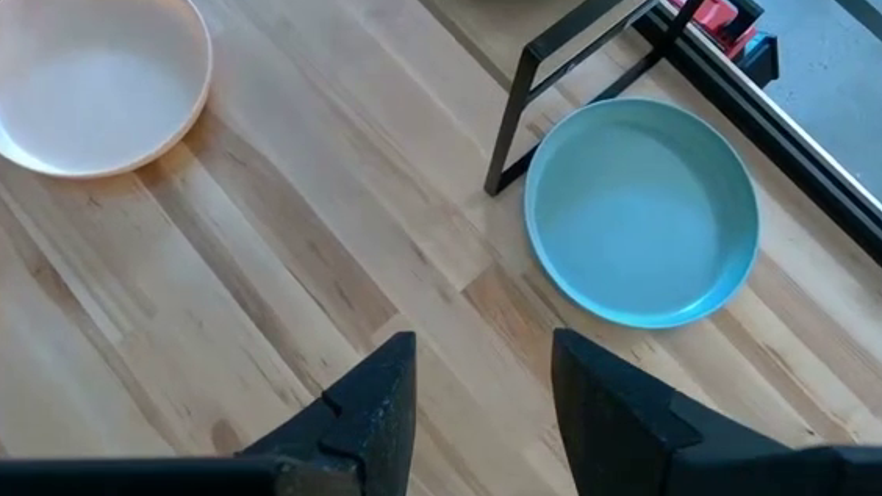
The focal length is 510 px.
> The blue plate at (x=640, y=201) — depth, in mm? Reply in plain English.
The blue plate at (x=640, y=201) sits 413 mm from the camera.
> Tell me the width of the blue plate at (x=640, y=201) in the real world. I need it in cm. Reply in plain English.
From the image, the width of the blue plate at (x=640, y=201) is estimated at 18.3 cm.
